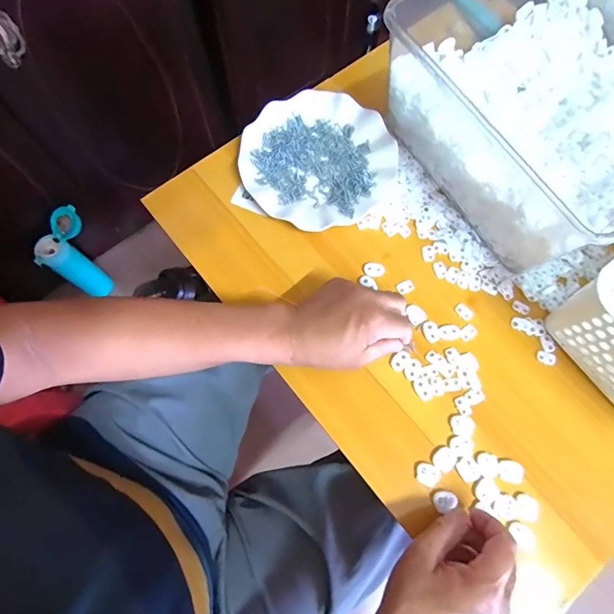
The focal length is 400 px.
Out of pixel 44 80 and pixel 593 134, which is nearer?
pixel 593 134

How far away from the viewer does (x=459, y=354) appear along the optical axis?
430 mm

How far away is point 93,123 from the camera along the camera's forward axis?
72.1 centimetres

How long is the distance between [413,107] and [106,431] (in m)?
0.509

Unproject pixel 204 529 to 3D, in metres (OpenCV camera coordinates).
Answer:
(-0.115, 0.251, 0.450)

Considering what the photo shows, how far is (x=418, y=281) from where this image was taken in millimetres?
456

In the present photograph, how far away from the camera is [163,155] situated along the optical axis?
855 mm

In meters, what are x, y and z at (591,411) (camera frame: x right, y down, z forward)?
(0.291, 0.107, 0.415)

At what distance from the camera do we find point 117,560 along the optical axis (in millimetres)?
305

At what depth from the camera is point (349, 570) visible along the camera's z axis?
40.8 cm

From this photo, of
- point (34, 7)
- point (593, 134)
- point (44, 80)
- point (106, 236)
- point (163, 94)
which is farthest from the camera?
point (106, 236)

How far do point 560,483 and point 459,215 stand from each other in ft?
0.969

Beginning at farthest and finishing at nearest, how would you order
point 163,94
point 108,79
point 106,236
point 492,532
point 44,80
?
point 106,236 > point 163,94 > point 108,79 > point 44,80 > point 492,532

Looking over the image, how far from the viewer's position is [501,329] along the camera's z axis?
0.441 meters

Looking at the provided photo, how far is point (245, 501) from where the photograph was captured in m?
0.497

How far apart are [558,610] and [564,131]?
0.485m

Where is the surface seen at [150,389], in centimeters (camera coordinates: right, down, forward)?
(-19.1, 10.1, 48.5)

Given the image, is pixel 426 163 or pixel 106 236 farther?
pixel 106 236

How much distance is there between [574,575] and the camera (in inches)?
14.17

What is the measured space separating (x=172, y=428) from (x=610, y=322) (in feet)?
1.556

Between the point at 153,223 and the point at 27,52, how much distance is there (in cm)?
45.3

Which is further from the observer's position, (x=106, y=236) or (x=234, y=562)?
(x=106, y=236)

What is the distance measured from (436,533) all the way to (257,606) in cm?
21.4
